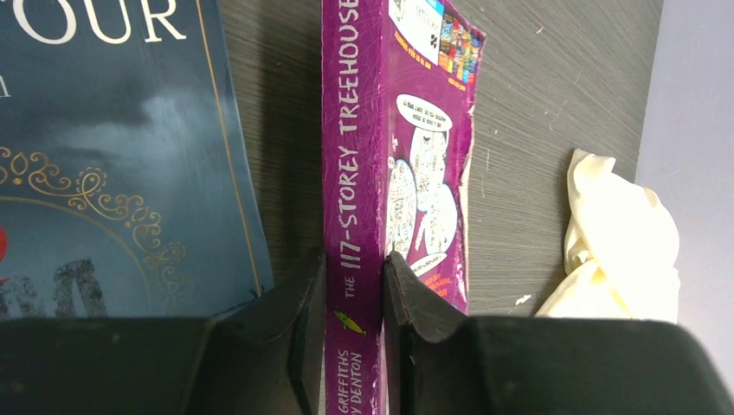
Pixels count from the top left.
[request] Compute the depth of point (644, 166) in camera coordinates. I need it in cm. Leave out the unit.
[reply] 55.5
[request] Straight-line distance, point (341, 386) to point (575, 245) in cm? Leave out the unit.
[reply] 35.4
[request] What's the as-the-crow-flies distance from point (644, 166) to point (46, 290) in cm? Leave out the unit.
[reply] 68.8
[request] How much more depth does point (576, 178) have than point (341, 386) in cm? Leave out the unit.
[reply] 23.4
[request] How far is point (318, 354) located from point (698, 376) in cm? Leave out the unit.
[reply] 9.3
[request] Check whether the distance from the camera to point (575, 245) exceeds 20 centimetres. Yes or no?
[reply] yes
